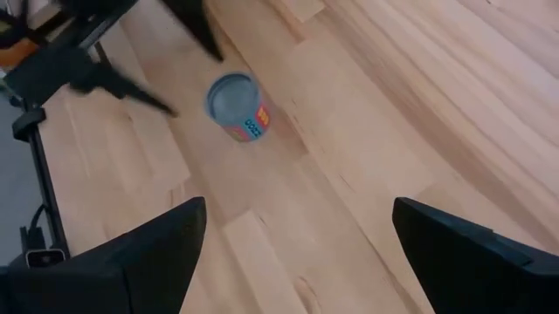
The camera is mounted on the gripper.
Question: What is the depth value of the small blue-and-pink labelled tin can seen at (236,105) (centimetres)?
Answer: 31.3 centimetres

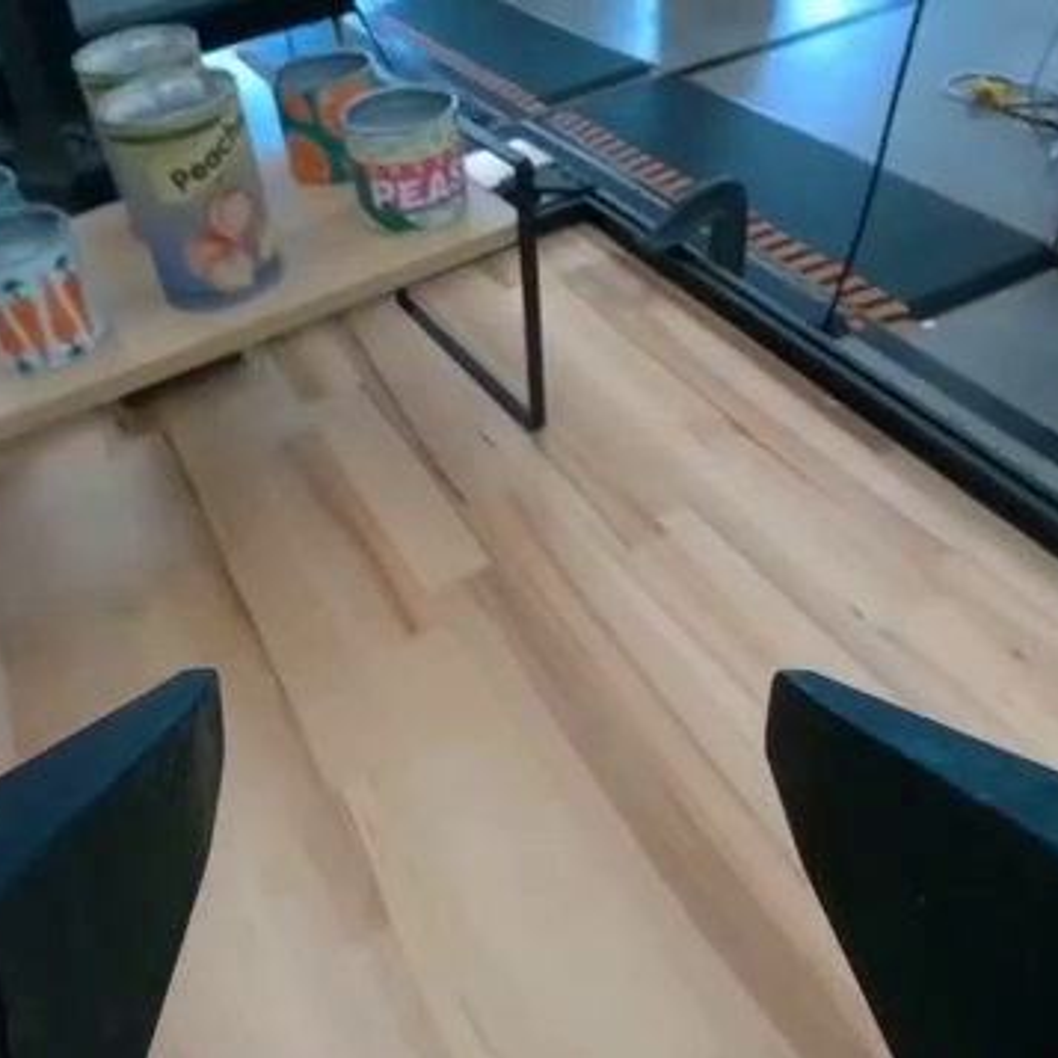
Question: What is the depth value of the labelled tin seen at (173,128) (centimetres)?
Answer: 43.6 centimetres

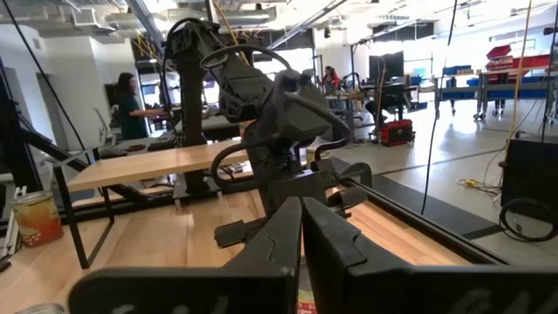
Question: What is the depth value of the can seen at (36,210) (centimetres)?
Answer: 55.9 centimetres

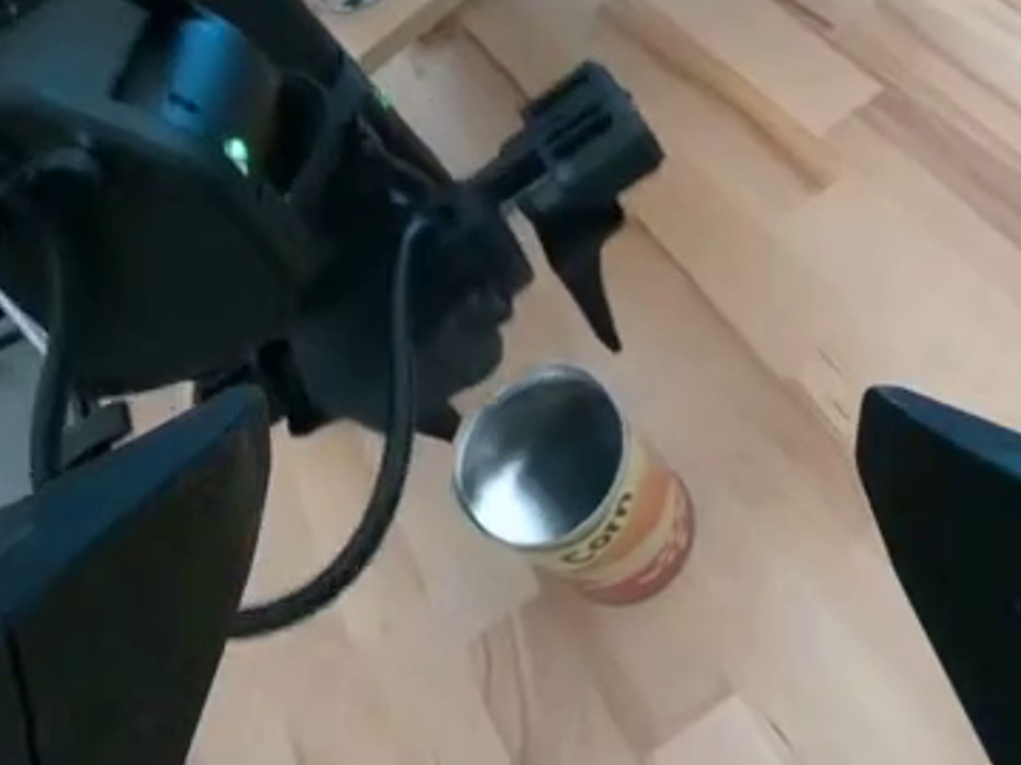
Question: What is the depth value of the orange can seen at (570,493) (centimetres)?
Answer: 32.2 centimetres

